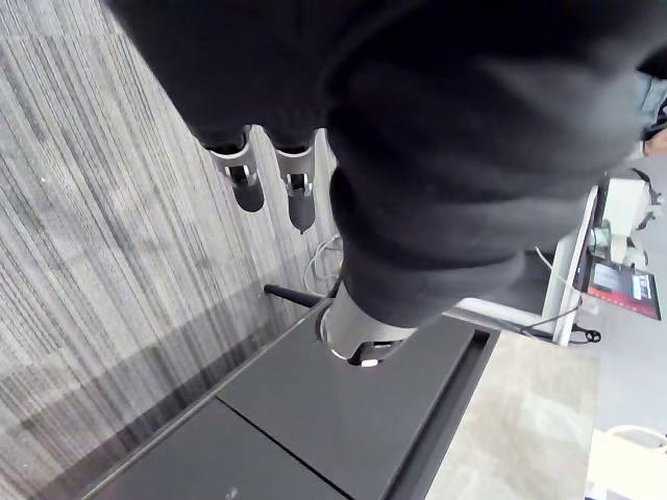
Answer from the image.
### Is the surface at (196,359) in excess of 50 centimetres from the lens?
yes

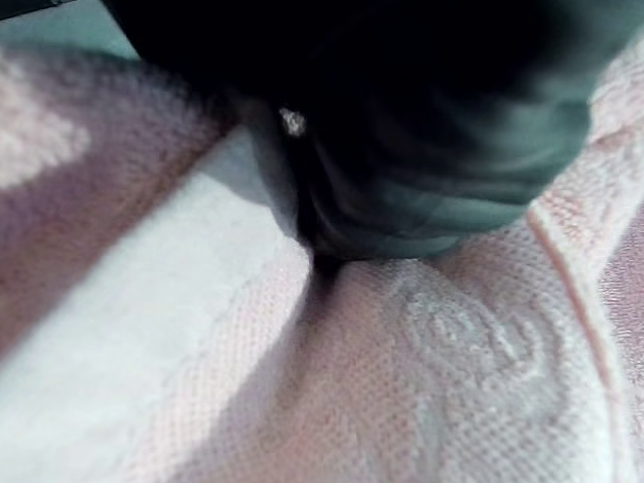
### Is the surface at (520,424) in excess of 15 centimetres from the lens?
no

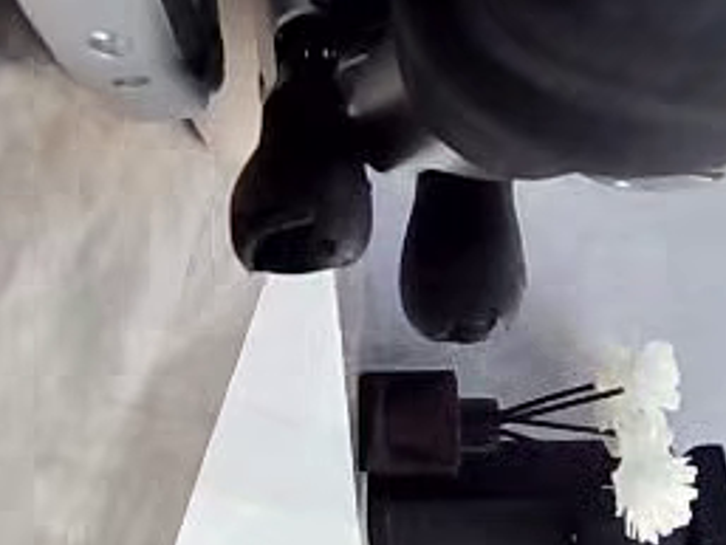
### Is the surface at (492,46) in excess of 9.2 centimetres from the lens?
no

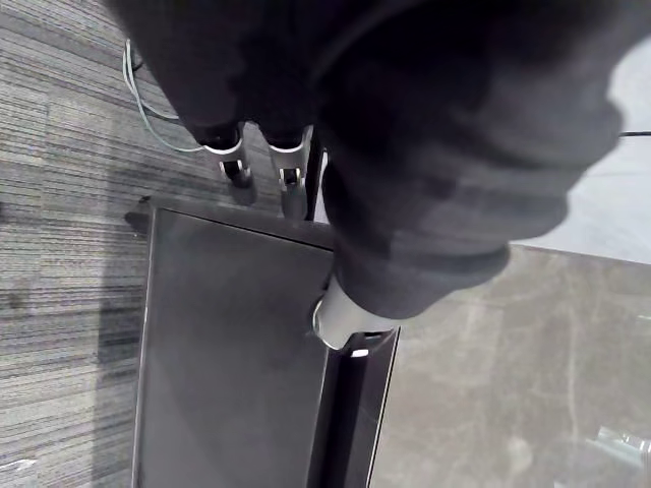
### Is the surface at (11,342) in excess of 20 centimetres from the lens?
yes

